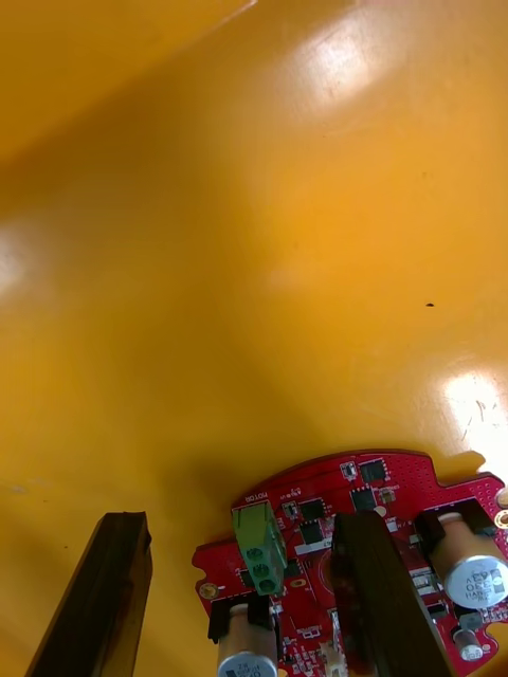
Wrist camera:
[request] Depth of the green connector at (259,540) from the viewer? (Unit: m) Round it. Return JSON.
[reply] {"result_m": 0.10}
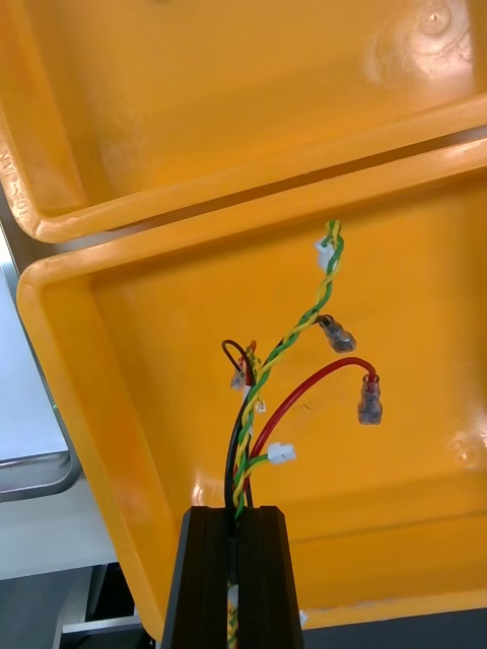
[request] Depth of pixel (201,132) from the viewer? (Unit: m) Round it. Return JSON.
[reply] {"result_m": 0.27}
